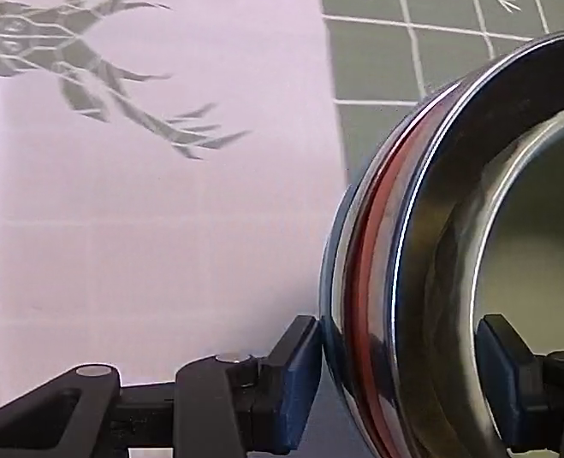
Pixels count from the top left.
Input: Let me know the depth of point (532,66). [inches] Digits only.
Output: 4.9
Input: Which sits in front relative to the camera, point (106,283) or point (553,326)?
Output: point (553,326)
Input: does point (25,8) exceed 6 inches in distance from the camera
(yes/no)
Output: yes
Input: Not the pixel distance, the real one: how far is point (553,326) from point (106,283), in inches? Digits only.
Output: 6.6
